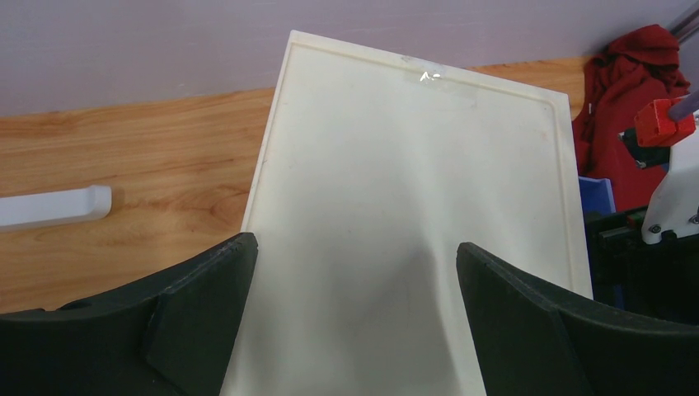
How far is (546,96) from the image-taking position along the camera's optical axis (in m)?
0.214

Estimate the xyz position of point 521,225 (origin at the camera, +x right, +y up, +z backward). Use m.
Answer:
(0.086, -0.012, -0.183)

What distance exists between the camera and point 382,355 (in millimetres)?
149

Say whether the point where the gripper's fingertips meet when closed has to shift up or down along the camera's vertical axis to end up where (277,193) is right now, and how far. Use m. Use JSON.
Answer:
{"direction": "up", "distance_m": 0.022}

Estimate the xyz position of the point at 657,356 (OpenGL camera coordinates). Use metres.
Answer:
(0.043, -0.022, -0.051)

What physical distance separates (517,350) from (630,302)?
0.587ft

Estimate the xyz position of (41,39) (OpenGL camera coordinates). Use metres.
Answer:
(-0.285, 0.147, -0.320)

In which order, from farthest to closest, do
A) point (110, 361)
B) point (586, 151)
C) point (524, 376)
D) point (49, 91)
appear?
point (586, 151) → point (49, 91) → point (524, 376) → point (110, 361)

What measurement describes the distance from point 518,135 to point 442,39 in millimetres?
314

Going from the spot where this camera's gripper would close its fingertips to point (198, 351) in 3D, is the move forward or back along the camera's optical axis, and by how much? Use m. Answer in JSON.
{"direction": "back", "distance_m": 0.051}

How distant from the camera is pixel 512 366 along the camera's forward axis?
3.78 inches

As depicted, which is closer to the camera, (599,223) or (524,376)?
(524,376)

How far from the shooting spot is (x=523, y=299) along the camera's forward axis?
0.090m

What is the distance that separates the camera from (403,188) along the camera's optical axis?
17.7 cm

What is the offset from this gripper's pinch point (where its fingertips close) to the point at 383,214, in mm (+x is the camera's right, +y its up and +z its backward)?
(14, 12, -20)

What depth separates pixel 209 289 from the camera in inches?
4.13

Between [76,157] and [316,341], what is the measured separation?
390 millimetres

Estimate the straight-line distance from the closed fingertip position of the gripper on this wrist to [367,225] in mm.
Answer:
20

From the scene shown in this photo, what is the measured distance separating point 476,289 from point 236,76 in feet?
1.295

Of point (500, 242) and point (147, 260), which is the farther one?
point (147, 260)

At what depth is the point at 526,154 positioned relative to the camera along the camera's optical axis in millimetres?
198

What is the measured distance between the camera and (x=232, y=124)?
431 millimetres

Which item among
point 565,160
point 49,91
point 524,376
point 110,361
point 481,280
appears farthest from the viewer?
point 49,91

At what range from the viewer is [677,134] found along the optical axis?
176mm

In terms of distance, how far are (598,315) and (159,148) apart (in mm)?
440

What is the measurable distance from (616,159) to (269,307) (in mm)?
510

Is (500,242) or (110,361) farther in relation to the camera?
(500,242)
